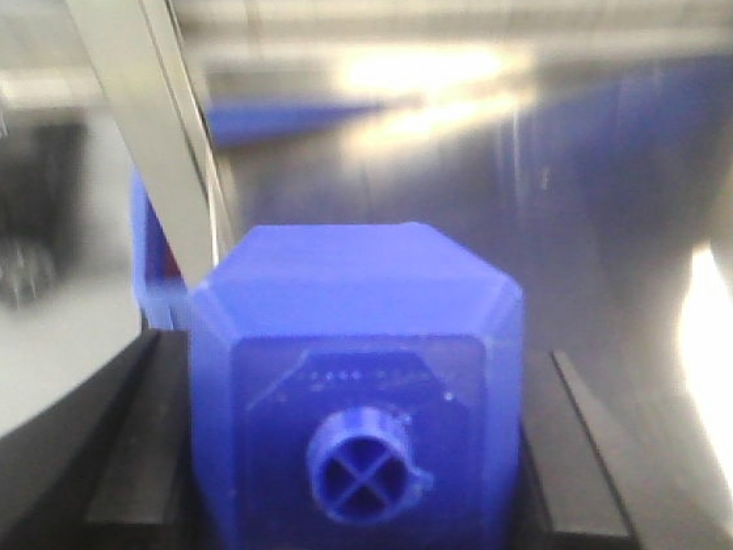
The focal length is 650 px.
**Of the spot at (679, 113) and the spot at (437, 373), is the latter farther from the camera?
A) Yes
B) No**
B

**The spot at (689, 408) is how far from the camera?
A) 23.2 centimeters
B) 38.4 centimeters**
B

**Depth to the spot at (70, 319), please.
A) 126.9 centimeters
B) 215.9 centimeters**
A

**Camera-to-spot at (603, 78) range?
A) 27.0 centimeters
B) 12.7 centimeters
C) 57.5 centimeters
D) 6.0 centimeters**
C

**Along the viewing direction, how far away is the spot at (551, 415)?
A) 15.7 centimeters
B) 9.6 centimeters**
B

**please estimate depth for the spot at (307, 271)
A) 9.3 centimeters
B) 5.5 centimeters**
A

